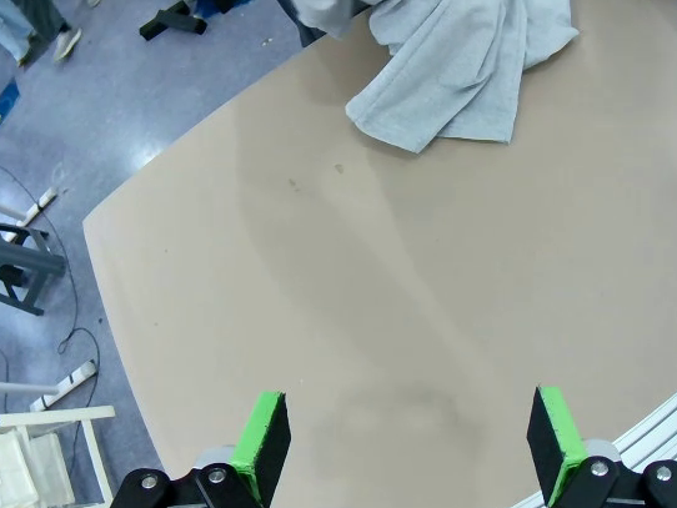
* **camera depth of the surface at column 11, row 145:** 218.4 cm
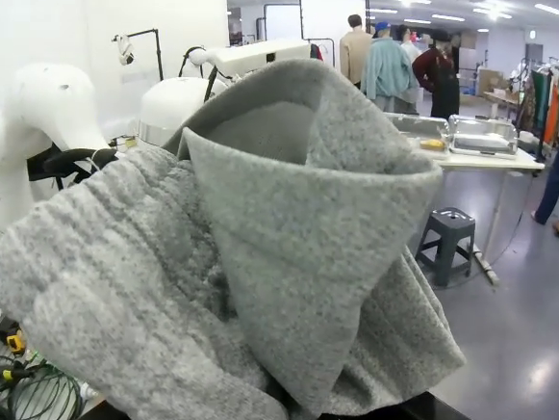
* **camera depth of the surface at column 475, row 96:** 549.9 cm
